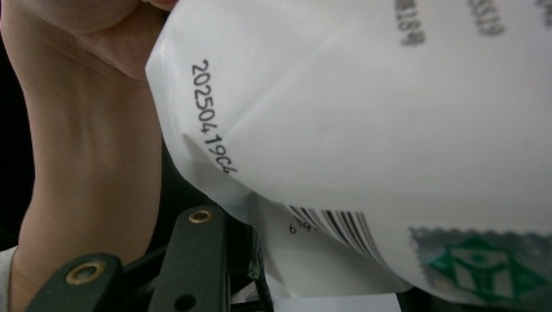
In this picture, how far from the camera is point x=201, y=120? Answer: 72 mm.
